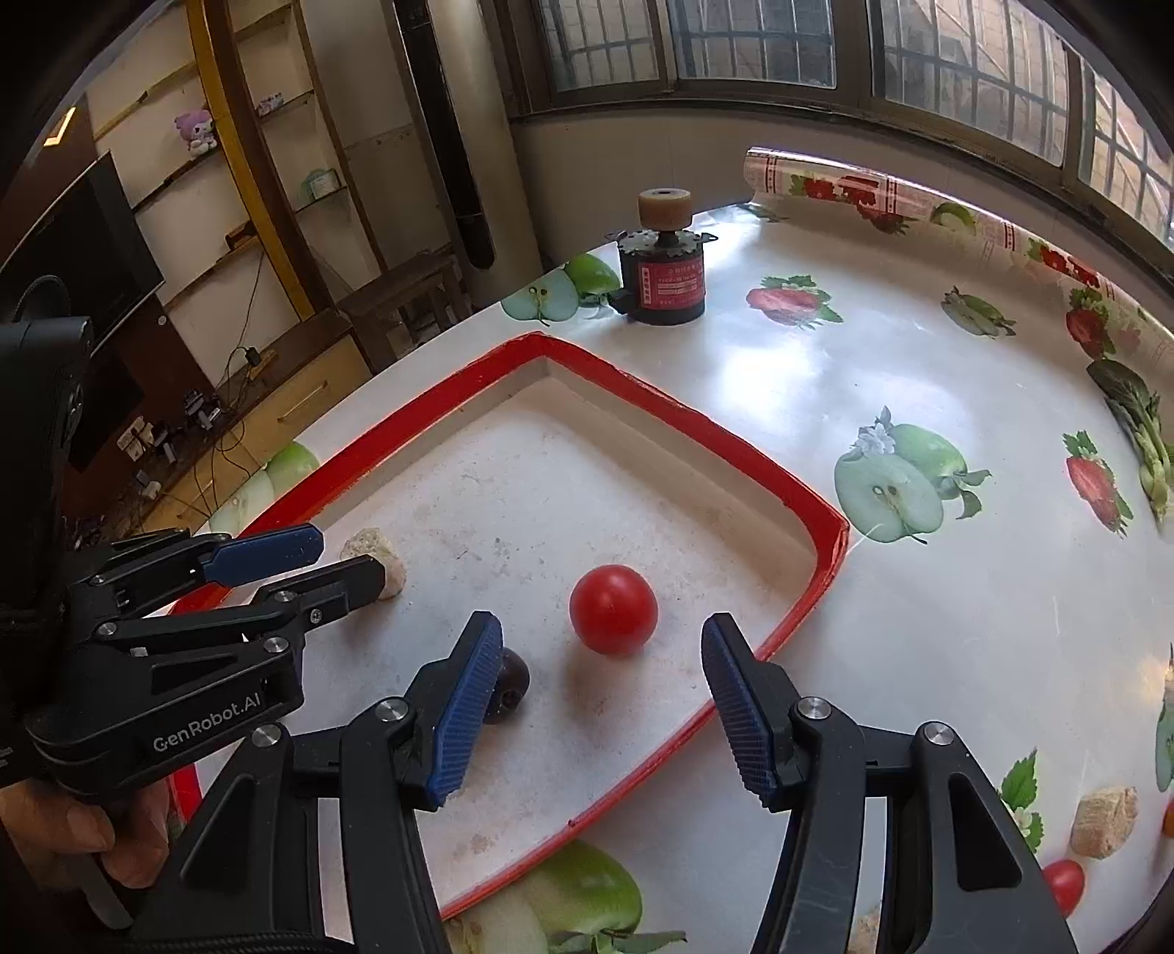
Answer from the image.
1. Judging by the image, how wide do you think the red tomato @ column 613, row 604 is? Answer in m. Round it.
0.03m
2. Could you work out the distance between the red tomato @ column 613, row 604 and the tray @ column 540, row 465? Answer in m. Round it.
0.10m
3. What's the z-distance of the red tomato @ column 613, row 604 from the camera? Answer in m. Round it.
0.14m
